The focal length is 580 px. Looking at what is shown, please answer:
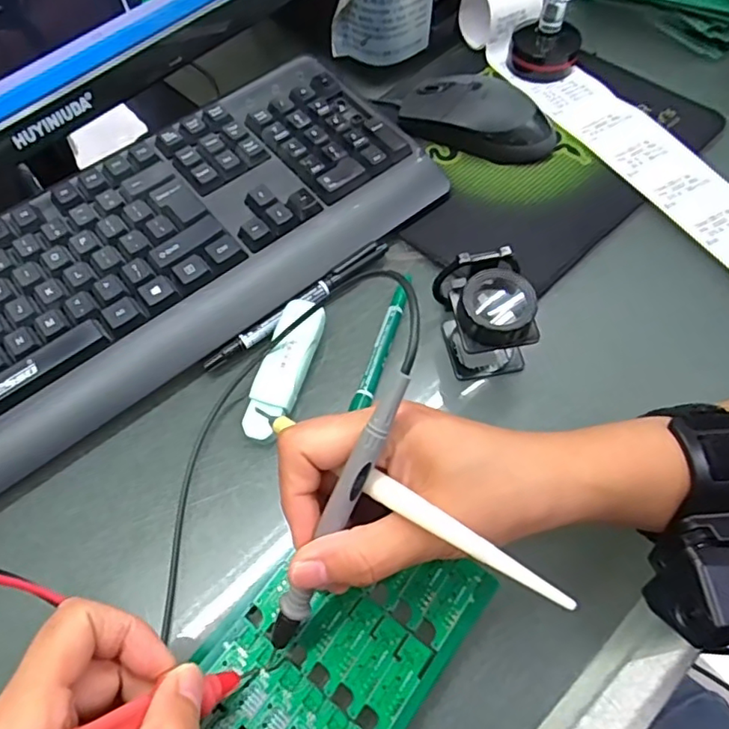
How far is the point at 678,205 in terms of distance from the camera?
1.319 ft

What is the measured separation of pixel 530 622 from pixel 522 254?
8.91 inches

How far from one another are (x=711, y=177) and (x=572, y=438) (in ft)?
0.910

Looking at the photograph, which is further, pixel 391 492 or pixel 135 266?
pixel 135 266

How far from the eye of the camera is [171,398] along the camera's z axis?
0.337 meters

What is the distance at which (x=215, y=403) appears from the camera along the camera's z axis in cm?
32.9

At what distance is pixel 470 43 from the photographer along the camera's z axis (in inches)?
19.76

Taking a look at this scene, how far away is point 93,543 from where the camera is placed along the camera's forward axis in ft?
0.959

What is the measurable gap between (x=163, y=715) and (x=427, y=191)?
0.337 metres

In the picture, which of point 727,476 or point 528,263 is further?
point 528,263

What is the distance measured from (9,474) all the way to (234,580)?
0.138m

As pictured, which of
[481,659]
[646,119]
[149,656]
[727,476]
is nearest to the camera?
[149,656]

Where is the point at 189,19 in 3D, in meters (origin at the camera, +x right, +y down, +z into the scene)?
(-0.119, -0.234, 0.382)

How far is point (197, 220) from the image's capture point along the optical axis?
360 millimetres

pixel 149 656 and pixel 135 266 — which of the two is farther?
pixel 135 266

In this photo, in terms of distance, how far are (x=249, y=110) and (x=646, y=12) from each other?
0.356m

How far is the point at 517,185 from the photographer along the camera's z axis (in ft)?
1.374

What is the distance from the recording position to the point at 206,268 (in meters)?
0.347

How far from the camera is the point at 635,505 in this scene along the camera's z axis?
0.241 metres

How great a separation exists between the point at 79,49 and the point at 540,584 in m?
0.388

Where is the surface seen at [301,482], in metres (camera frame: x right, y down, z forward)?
(-0.025, 0.046, 0.224)

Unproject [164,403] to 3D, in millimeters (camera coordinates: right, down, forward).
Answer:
(-119, 23, 335)

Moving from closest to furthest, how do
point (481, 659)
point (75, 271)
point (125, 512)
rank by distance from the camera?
point (481, 659)
point (125, 512)
point (75, 271)
